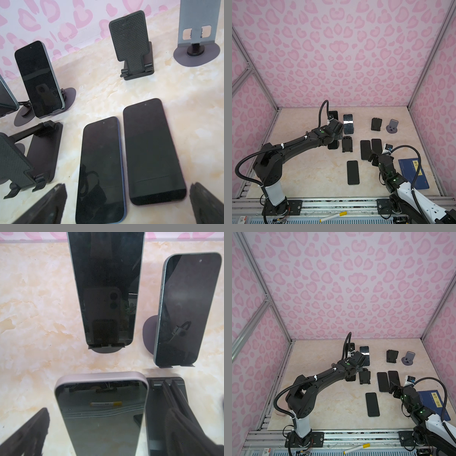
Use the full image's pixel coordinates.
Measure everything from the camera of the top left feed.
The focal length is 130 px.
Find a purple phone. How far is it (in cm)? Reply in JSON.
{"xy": [153, 150], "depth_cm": 18.5}
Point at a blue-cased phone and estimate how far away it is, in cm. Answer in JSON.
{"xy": [101, 170], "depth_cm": 19.4}
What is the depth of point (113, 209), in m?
0.163
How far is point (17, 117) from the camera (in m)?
0.363
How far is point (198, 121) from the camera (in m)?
0.195
